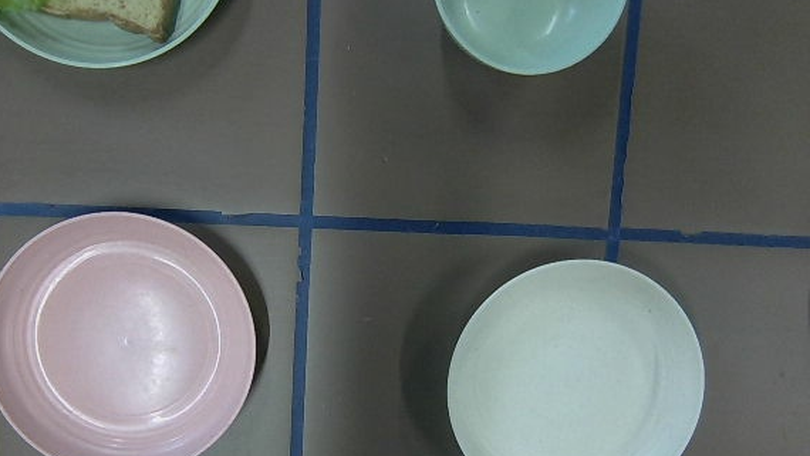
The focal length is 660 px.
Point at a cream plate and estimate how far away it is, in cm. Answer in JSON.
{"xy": [576, 384], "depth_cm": 52.8}
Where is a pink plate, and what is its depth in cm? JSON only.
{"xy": [120, 343], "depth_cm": 51.2}
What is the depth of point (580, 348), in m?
0.525
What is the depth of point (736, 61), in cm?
51.2
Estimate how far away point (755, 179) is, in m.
0.523
